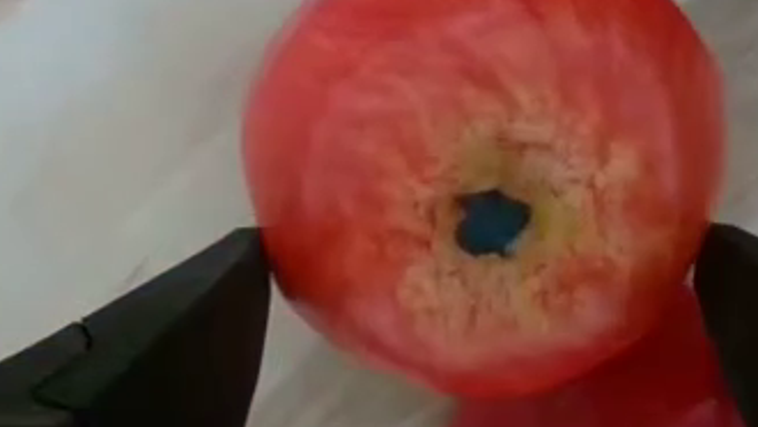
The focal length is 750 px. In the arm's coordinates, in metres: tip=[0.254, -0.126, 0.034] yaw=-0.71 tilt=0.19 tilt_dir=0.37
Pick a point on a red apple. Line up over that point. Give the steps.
Red apple: pixel (481, 150)
Where the gripper would land: (482, 263)
Offset right in the image ~ -0.003 m
Offset up in the image ~ 0.021 m
Image right, in the arm's axes = (cos(yaw), sin(yaw)) = (cos(-0.71), sin(-0.71)) = (0.758, -0.652)
Image up, in the arm's axes = (-sin(yaw), cos(yaw)) = (0.652, 0.758)
Move = offset right * image right + offset up * image up = -0.003 * (0.758, -0.652) + 0.021 * (0.652, 0.758) = (0.011, 0.018) m
Goal = tip + move = (0.254, -0.126) + (0.011, 0.018) = (0.265, -0.108) m
Distance to move = sqrt(0.011**2 + 0.018**2) = 0.021 m
Lined up to begin with (within 0.02 m)? 0.021 >= 0.02, so no
